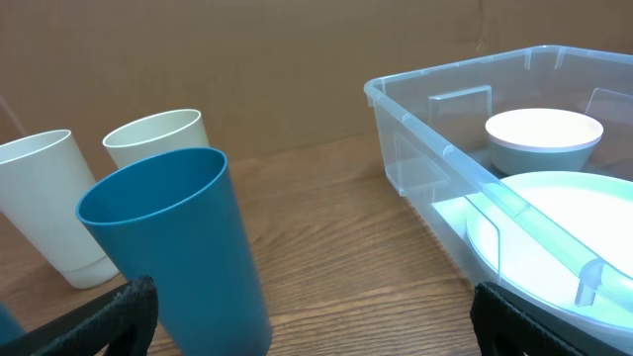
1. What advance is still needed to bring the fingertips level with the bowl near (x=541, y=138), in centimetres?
Something like 28.7 centimetres.
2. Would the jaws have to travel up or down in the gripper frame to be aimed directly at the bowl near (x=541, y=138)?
You'd move down.
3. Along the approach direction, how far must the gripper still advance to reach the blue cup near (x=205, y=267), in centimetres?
Around 7.6 centimetres to go.
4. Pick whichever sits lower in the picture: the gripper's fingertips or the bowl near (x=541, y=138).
In the picture, the gripper's fingertips appear lower than the bowl near (x=541, y=138).
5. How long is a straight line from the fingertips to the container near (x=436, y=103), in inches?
16.4 inches.
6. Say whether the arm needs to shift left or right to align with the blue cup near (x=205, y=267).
Left, that's it.
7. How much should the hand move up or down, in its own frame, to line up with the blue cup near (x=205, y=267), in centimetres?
It's 5.8 centimetres down in the gripper's frame.
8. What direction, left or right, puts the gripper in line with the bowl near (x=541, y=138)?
Going by the photo, right.
